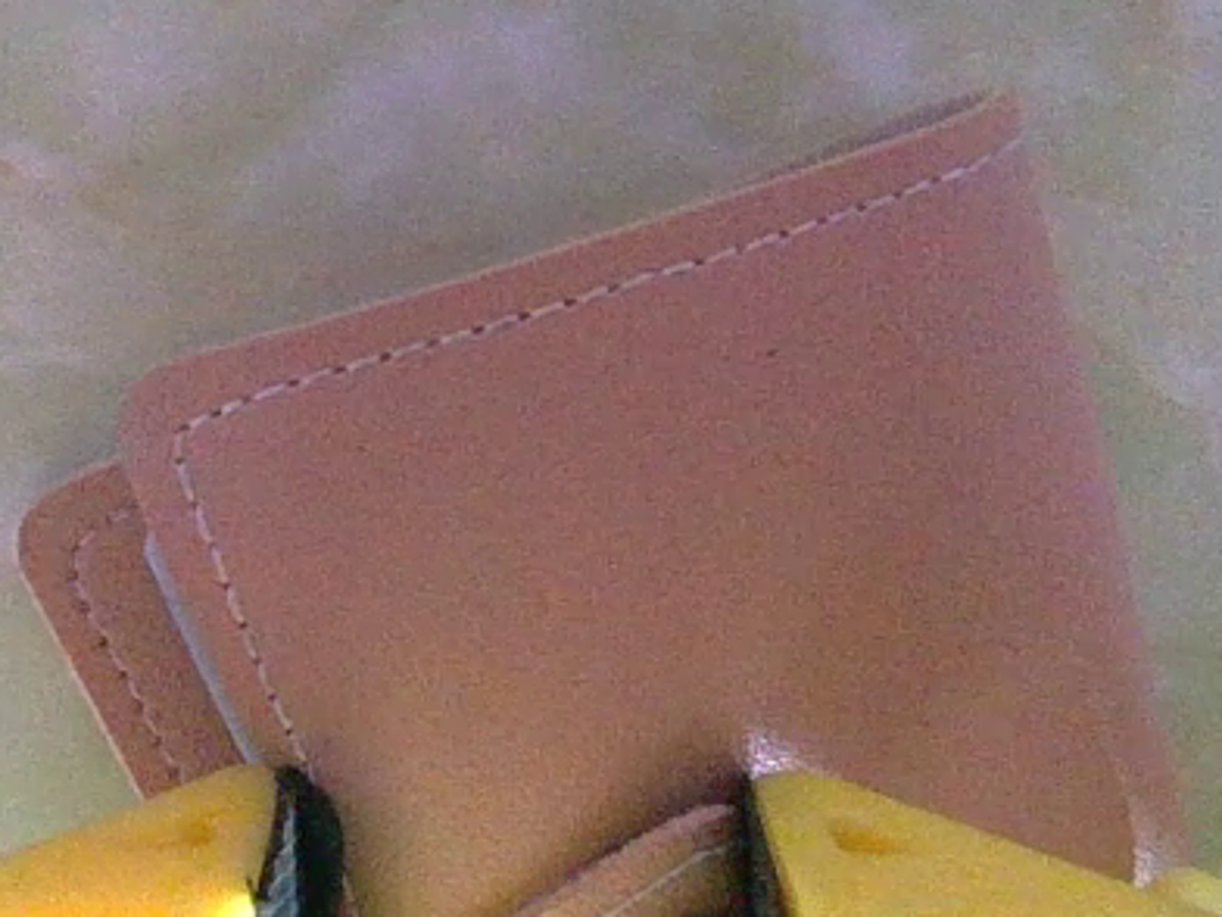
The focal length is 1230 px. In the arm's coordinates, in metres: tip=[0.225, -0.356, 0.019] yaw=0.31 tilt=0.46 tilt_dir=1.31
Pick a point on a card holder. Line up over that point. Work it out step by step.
Card holder: at (674, 538)
Spot straight below the gripper: (531, 762)
Offset right in the picture ≈ 0.009 m
Offset up in the picture ≈ 0.019 m
Picture right, in the arm's axes = (cos(yaw), sin(yaw)) = (cos(0.31), sin(0.31)) = (0.952, 0.305)
Picture up, in the arm's axes = (-sin(yaw), cos(yaw)) = (-0.305, 0.952)
Move = offset right * picture right + offset up * picture up = 0.009 * (0.952, 0.305) + 0.019 * (-0.305, 0.952) = (0.003, 0.021) m
Target = tip + move = (0.225, -0.356) + (0.003, 0.021) = (0.228, -0.335) m
Distance to move = sqrt(0.003^2 + 0.021^2) = 0.021 m
Lined up already (within 0.02 m)? 0.021 >= 0.02, so no
